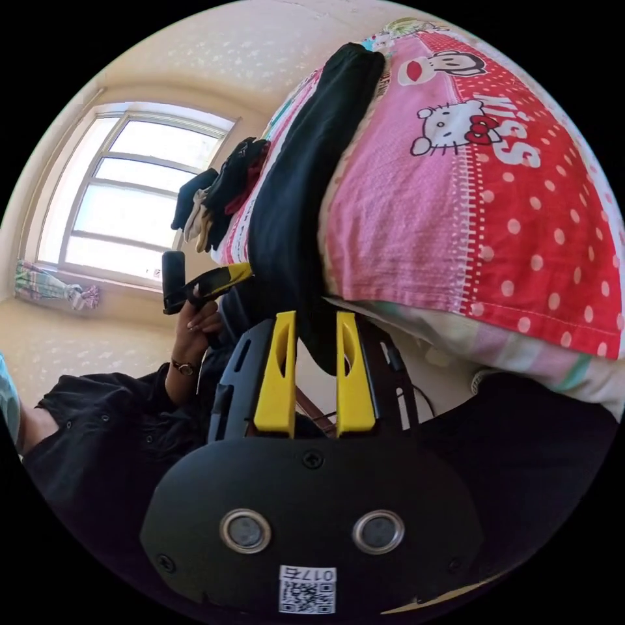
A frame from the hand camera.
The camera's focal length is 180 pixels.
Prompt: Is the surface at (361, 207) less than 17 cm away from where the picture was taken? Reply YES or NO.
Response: YES

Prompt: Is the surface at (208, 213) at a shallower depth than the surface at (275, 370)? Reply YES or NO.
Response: NO

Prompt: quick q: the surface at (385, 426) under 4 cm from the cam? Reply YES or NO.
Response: NO

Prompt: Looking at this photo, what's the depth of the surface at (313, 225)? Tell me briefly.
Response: 15.9 cm or so.

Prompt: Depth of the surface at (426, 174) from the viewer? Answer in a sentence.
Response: The depth is 7.6 cm.

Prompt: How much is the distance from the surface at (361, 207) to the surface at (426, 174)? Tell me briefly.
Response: ~5.3 cm

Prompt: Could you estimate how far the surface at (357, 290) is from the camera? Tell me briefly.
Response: About 14.0 cm from the camera.

